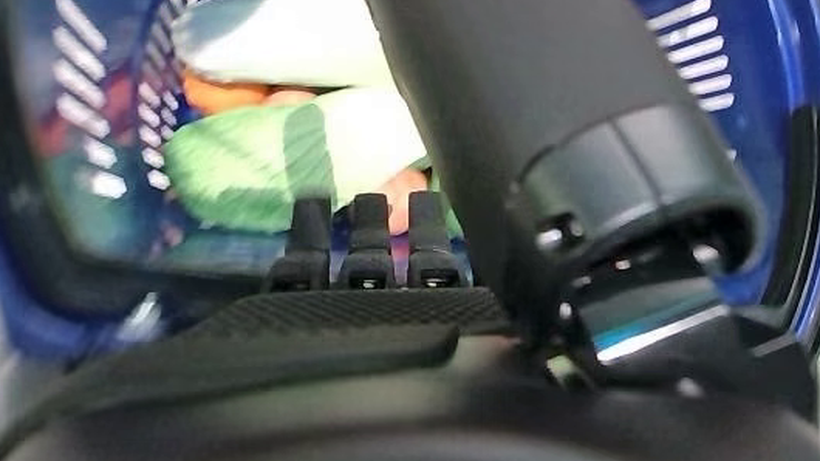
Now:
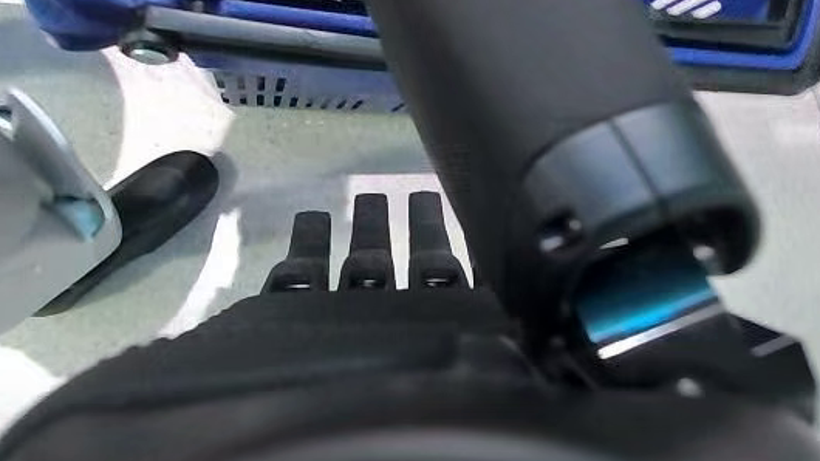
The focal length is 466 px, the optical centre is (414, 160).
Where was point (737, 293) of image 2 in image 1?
hidden
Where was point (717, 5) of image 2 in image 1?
hidden
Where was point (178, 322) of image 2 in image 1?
hidden
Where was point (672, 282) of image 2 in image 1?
on the gripper
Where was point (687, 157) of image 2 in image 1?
on the gripper
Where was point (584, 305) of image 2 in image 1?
on the gripper
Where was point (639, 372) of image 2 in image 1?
on the gripper
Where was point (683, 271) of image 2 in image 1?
on the gripper
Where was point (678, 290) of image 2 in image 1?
on the gripper
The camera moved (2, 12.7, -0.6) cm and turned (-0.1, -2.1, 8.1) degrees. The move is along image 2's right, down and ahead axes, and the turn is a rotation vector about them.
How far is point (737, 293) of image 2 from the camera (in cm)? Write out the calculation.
In image 1: hidden, so can't triangulate
Depth by eye ≈ 66.0 cm
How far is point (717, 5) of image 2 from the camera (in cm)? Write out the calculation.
In image 1: hidden, so can't triangulate
Depth by eye ≈ 32.9 cm
